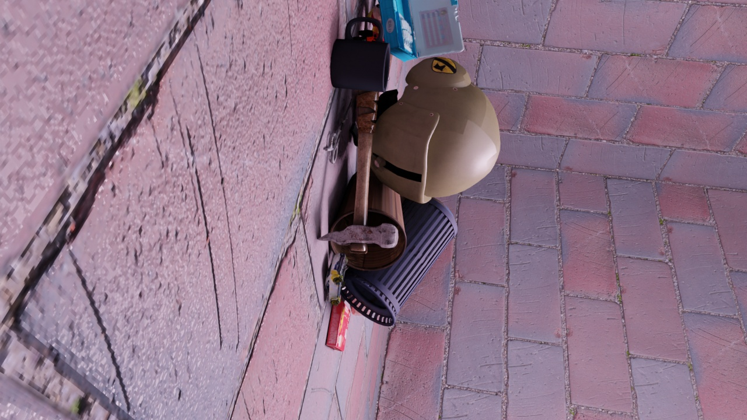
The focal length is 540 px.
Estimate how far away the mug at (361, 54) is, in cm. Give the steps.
Edges: (359, 17), (359, 91)
Physical size ≈ 11.0 cm
Size in the image = 91 − 17 = 74 px
Distance from the camera = focal length × physical size ÷ size in the image = 540 × 11.0 ÷ 74 = 80.3 cm
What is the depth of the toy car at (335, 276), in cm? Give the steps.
Edges: (340, 253), (331, 304)
Physical size ≈ 9.0 cm
Size in the image = √((340 − 331)² + (304 − 253)²) = 52 px
Distance from the camera = focal length × physical size ÷ size in the image = 540 × 9.0 ÷ 52 = 93.5 cm
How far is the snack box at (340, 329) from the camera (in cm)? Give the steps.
Edges: (343, 301), (334, 349)
Physical size ≈ 10.1 cm
Size in the image = √((343 − 334)² + (349 − 301)²) = 49 px
Distance from the camera = focal length × physical size ÷ size in the image = 540 × 10.1 ÷ 49 = 111.3 cm
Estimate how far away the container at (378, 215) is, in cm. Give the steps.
Edges: (371, 170), (371, 270)
Physical size ≈ 18.3 cm
Size in the image = 270 − 170 = 100 px
Distance from the camera = focal length × physical size ÷ size in the image = 540 × 18.3 ÷ 100 = 98.8 cm
